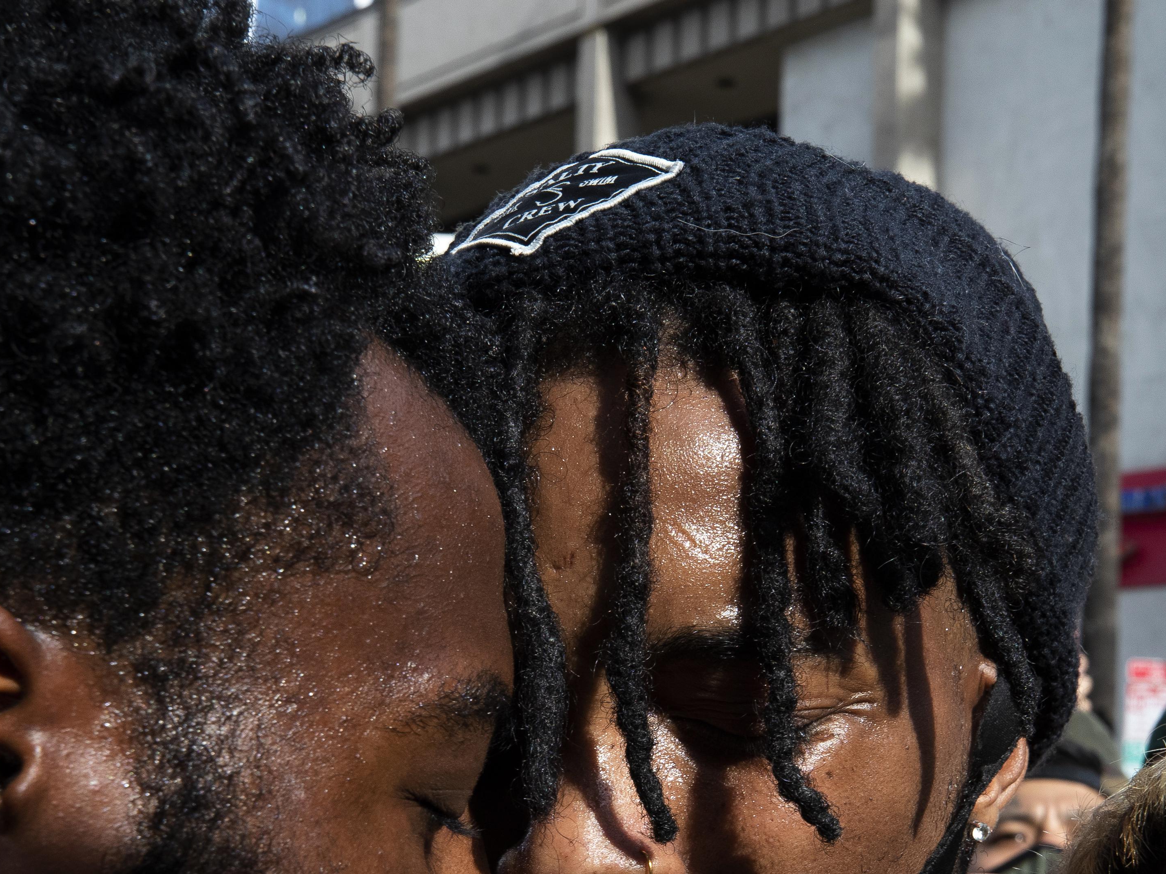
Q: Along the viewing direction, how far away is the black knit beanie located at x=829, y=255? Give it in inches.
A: 21.9
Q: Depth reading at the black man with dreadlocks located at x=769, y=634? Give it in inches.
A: 21.2
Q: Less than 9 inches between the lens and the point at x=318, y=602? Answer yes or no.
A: no
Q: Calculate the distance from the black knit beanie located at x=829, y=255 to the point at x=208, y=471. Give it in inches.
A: 7.9
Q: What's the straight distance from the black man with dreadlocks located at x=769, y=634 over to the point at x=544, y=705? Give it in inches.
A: 2.2
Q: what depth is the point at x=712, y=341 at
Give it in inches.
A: 21.8
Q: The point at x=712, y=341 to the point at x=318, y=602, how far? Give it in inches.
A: 6.7
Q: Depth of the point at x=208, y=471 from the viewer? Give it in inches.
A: 16.2
